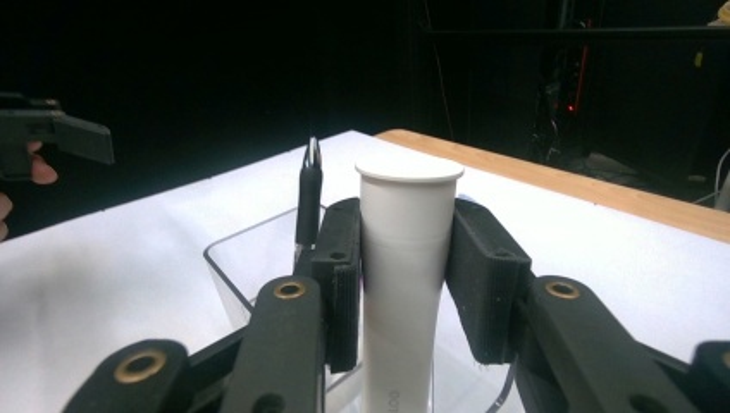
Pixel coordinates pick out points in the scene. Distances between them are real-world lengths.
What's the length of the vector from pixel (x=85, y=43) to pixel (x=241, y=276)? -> roughly 82.4cm
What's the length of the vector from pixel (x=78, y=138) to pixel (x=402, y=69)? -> roughly 121.6cm
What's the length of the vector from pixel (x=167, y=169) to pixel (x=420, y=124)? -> roughly 91.7cm
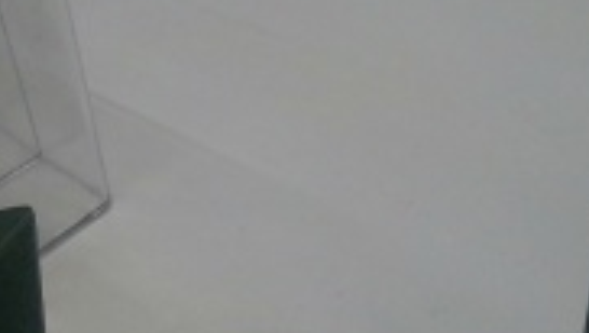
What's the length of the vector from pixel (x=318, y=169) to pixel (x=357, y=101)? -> roughly 4.7cm
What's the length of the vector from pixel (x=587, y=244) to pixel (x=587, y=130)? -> roughly 6.4cm
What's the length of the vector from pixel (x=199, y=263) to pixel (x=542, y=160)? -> roughly 13.1cm
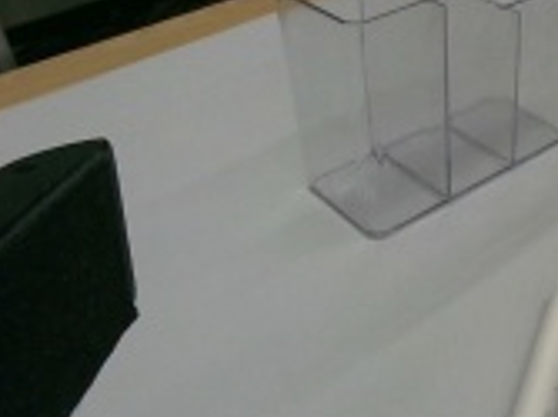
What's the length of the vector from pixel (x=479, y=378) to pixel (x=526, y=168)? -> roughly 13.3cm
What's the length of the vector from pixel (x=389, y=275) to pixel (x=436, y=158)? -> roughly 5.7cm
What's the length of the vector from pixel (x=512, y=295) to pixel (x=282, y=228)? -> roughly 11.2cm
